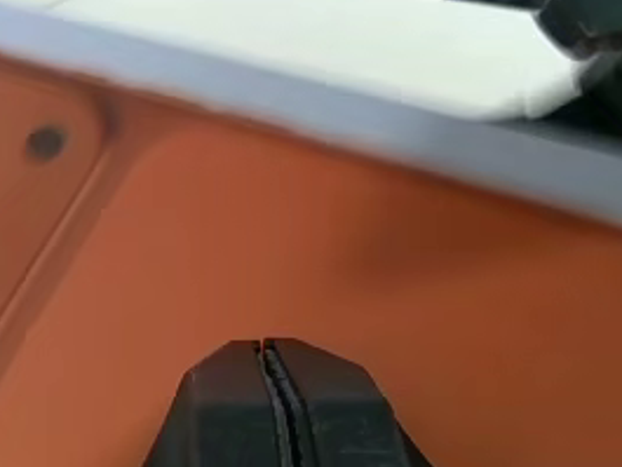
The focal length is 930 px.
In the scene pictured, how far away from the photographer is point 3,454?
110 millimetres

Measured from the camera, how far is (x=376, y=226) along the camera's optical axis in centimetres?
12.2

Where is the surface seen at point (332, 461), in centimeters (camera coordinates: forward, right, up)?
(7.0, 0.2, -1.7)

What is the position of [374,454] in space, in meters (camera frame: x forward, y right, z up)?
(0.071, 0.005, -0.017)

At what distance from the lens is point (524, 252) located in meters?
0.115

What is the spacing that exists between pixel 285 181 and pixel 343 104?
0.050 feet

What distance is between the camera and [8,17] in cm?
15.7

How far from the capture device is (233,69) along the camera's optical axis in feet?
0.466

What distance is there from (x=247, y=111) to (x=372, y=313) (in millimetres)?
40

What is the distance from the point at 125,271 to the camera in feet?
0.403

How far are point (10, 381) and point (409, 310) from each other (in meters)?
0.051

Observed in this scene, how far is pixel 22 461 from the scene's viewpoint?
0.358 feet

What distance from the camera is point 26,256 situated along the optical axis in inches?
4.94

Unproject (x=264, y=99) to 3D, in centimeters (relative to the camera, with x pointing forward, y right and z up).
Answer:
(13.8, -0.7, 2.0)

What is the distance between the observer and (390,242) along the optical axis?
0.120 meters

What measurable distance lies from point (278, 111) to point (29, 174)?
0.124 feet

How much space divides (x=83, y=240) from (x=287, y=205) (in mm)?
29
